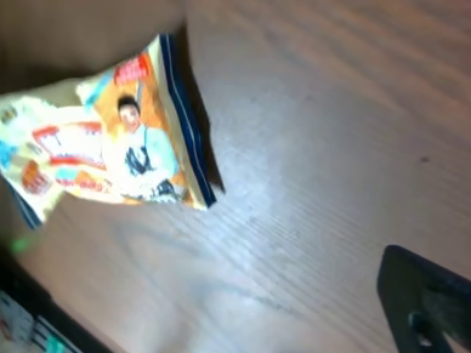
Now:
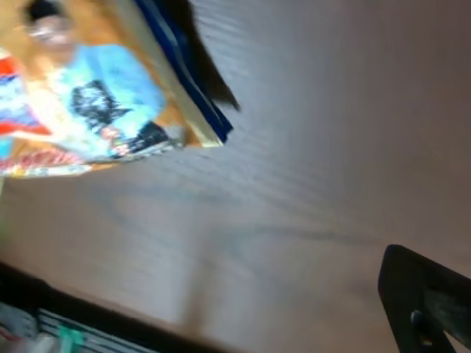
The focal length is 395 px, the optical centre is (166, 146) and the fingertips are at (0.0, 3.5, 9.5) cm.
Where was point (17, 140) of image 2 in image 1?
[82, 171]
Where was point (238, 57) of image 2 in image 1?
[231, 158]
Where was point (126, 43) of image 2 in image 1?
[166, 130]
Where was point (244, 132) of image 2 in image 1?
[224, 208]
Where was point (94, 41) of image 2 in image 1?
[149, 125]
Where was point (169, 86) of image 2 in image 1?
[182, 161]
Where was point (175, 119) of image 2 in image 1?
[181, 182]
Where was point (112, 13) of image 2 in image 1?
[163, 114]
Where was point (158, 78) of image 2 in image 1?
[178, 154]
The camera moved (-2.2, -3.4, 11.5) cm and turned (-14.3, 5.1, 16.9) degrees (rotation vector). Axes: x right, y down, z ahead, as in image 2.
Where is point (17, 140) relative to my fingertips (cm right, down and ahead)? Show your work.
In image 1: (82, 171)
Lens distortion: small
Corrected for the turn = (82, 171) rotated by (14.3, -5.1, -16.9) degrees = (41, 102)
Shift in y = 102 - 140 = -38 px
Pixels from centre = 102 - 146 = -44 px
Depth = (focal length * move down - pixels from centre * move ahead) / shift = (395 * (-3.4) - (-44) * 11.5) / (-38) = (-1343 - (-506)) / (-38) = -837 / (-38) = 22.0 cm
Right of the camera = (x - centre x) * depth / focal length = (17 - 166) * 22.0 / 395 = -8.3 cm
Down from the camera = (y - centre y) * depth / focal length = (140 - 146) * 22.0 / 395 = -0.3 cm
Offset = (right, down, depth) - fingertips = (-8.3, -0.3, 22.0) - (0.0, 3.5, 9.5) = (-8.3, -3.8, 12.5) cm
Would the fingertips close on that exact spot? no
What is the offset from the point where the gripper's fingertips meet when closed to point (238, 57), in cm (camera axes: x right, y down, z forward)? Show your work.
In image 1: (231, 158)
Lens distortion: small
Corrected for the turn = (231, 158) rotated by (14.3, -5.1, -16.9) degrees = (183, 45)
Shift in x = 183 - 238 = -55 px
Pixels from centre = 183 - 166 = 17 px
Depth = (focal length * move right - pixels from centre * move ahead) / shift = (395 * (-2.2) - 17 * 11.5) / (-55) = (-869 - 195.5) / (-55) = -1064.5 / (-55) = 19.4 cm
Right of the camera = (x - centre x) * depth / focal length = (238 - 166) * 19.4 / 395 = 3.5 cm
Down from the camera = (y - centre y) * depth / focal length = (57 - 146) * 19.4 / 395 = -4.4 cm
Offset = (right, down, depth) - fingertips = (3.5, -4.4, 19.4) - (0.0, 3.5, 9.5) = (3.5, -7.9, 9.9) cm
Would the fingertips close on that exact spot? no
